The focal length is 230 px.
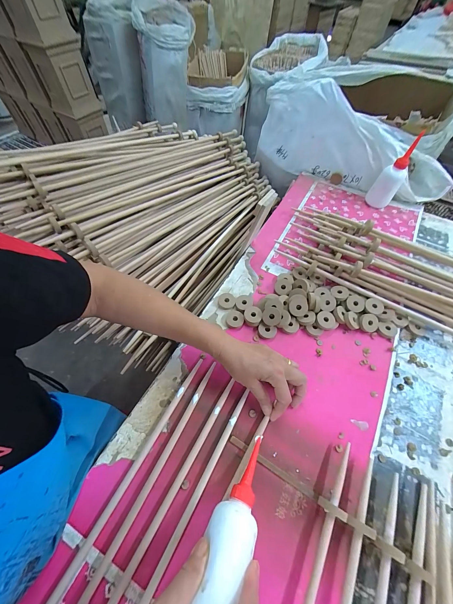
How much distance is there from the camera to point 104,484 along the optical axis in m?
0.319

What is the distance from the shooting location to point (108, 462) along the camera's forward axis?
331mm

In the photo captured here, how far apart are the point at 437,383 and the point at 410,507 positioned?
20.5cm

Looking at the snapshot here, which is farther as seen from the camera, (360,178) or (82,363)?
(82,363)

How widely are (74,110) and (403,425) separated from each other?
2038 mm

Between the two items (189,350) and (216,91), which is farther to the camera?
(216,91)

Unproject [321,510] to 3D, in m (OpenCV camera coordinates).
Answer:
(0.129, 0.282, 0.312)

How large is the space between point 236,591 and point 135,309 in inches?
12.67

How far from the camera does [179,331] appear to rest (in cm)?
34.4

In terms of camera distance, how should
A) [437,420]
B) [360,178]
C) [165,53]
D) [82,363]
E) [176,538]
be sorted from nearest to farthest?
[176,538], [437,420], [360,178], [82,363], [165,53]

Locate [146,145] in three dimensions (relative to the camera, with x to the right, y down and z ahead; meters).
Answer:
(-0.251, -0.490, 0.723)

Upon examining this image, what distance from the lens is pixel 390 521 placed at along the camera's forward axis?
29.7 centimetres

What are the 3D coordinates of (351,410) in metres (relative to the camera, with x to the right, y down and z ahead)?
(0.205, 0.178, 0.379)

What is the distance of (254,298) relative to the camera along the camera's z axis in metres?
0.470

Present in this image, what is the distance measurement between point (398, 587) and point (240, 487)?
0.223 m

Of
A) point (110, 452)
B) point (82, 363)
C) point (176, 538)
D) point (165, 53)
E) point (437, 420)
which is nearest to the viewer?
point (176, 538)

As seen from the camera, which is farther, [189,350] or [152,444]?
[189,350]

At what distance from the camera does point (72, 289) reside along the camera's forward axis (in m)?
0.285

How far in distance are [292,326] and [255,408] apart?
16.3 centimetres

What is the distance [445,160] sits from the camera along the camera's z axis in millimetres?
1437

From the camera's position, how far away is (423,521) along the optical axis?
29.5cm

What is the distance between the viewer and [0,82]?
4.977 feet

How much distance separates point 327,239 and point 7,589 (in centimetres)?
65.4
